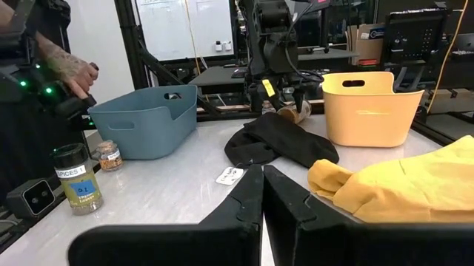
- closer object to fingertips the jar @ (x=71, y=161) vs the yellow bin @ (x=369, y=111): jar
- closer object to fingertips the blue bin @ (x=145, y=119) vs the yellow cloth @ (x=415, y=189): yellow cloth
